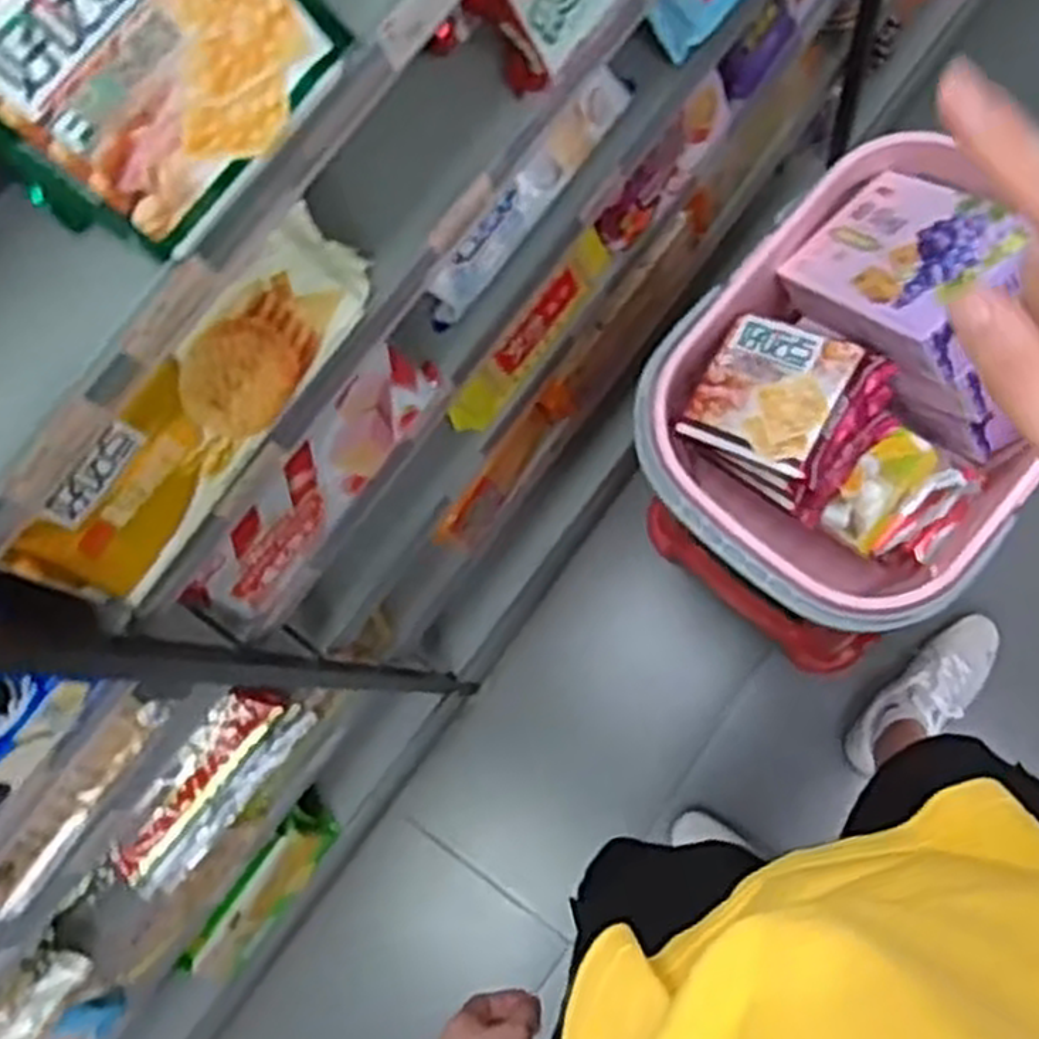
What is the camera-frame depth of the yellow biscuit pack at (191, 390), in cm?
62.0
